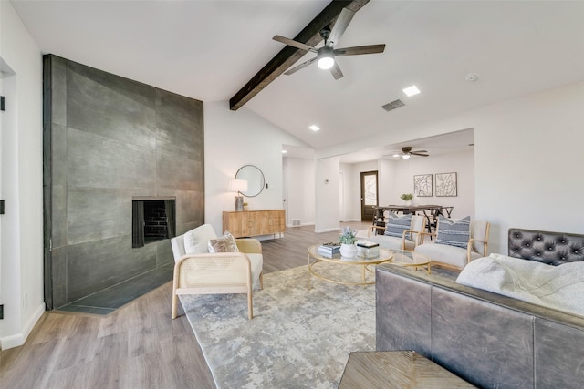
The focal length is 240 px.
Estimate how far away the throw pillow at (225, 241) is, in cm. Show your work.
Opposite edges: (207, 243), (236, 243)
Physical span: about 29.9 cm
Apparent span = 236 - 207 = 29 px
Depth = focal length * physical span / apparent span = 240 * 29.9 / 29 = 247.4 cm
